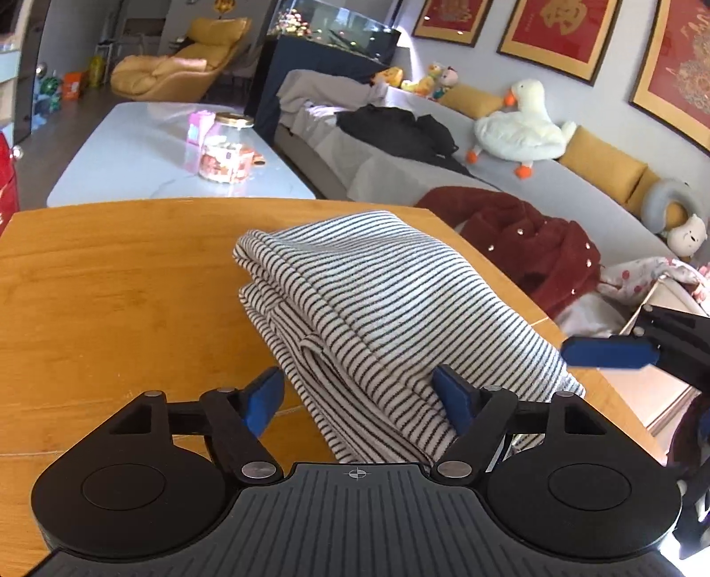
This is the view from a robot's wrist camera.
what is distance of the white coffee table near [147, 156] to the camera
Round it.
Depth: 66 cm.
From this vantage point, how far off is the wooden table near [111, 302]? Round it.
About 18 cm.
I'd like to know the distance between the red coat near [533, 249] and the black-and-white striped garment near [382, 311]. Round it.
Somewhere around 73 cm.
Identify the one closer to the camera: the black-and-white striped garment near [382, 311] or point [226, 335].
The nearer one is the black-and-white striped garment near [382, 311].
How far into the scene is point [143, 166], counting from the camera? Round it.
61 cm.
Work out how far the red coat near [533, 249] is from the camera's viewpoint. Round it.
Roughly 73 cm.
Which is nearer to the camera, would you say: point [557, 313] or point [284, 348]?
Point [284, 348] is the nearer one.
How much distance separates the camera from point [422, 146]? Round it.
Maybe 132 cm.
